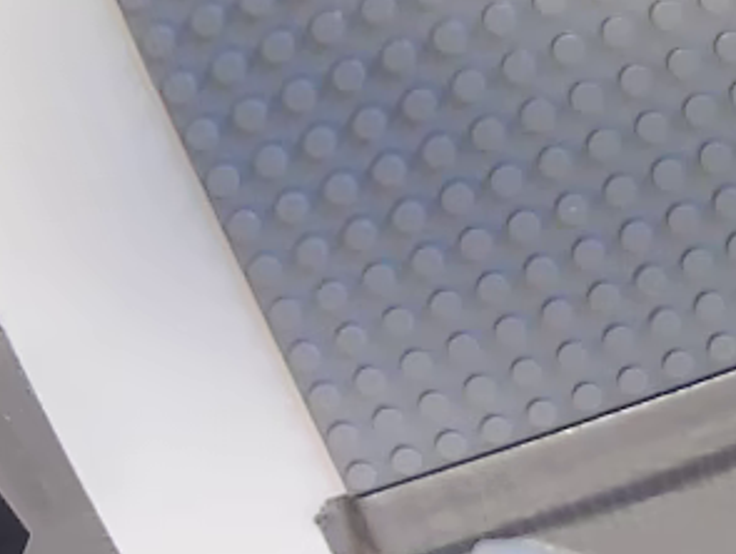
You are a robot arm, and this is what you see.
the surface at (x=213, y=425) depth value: 0.231 metres
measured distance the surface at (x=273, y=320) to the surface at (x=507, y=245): 0.039 metres
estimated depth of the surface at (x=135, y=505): 0.238 metres
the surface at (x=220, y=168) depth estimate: 0.211 metres
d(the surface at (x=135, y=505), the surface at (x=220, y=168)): 0.066 metres
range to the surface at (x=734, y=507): 0.236 metres
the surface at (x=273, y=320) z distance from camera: 0.221 metres
